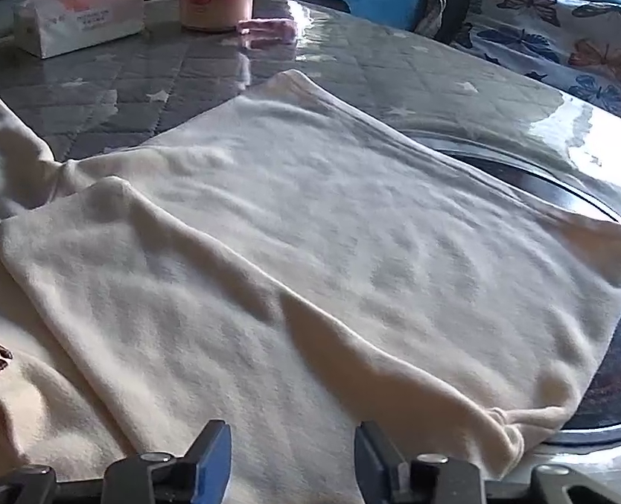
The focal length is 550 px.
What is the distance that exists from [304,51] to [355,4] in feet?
3.417

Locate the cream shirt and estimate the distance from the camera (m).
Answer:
(292, 246), 0.277 m

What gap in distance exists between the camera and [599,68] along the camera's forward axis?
1.503 metres

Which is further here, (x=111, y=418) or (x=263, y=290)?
(x=263, y=290)

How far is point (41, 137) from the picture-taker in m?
0.355

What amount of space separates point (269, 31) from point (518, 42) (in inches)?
51.54

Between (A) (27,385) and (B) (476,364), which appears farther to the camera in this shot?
(B) (476,364)

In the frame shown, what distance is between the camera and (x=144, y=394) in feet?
0.622

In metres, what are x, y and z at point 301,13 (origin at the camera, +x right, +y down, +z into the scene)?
(-0.009, -0.314, 0.679)

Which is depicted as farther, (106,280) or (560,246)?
(560,246)

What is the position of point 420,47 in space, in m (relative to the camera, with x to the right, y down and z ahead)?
(0.129, -0.241, 0.610)

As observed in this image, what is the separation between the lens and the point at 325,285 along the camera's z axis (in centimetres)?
25.7

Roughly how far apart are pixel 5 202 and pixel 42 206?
3.8 cm

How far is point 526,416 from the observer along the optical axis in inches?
7.59

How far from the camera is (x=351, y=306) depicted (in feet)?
0.813

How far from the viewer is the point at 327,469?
0.568 ft

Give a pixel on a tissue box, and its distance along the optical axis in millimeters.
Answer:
[78,16], 494 millimeters

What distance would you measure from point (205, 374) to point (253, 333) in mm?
28

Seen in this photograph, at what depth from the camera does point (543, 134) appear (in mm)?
447
